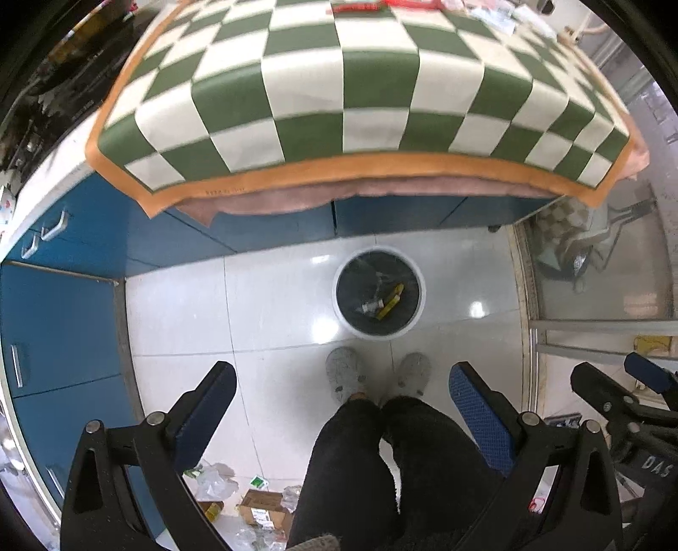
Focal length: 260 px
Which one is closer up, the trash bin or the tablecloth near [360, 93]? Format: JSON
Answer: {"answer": "tablecloth"}
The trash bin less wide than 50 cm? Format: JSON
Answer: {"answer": true}
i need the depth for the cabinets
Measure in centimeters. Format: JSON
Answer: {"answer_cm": 67.2}
